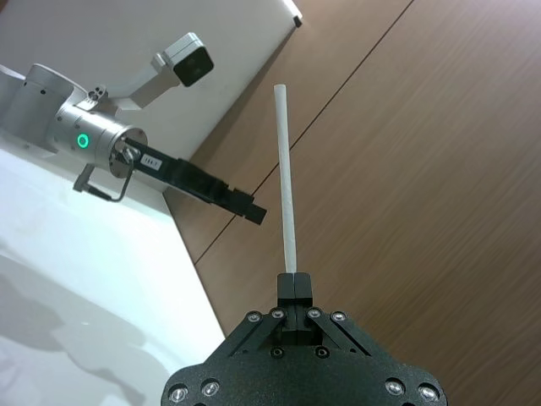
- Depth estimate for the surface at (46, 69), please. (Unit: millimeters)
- 341 mm
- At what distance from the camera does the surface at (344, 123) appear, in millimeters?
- 669 mm
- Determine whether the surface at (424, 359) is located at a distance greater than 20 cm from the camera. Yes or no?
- yes
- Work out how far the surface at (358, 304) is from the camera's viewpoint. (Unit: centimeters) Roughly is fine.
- 50 cm
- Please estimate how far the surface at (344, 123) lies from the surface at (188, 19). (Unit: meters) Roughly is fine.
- 0.49 m
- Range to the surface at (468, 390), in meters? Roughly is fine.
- 0.37 m
